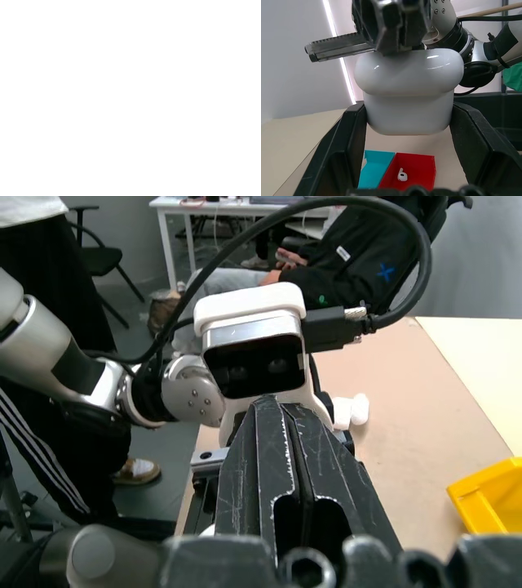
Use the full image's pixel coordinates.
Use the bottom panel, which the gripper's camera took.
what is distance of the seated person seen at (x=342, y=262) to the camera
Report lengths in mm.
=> 909 mm
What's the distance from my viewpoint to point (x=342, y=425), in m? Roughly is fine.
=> 0.38 m
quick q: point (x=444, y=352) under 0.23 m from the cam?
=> No
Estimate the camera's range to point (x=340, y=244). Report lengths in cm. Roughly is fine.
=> 92 cm
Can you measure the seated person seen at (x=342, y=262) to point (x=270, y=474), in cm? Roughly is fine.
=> 96 cm
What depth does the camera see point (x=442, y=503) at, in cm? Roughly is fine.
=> 32 cm
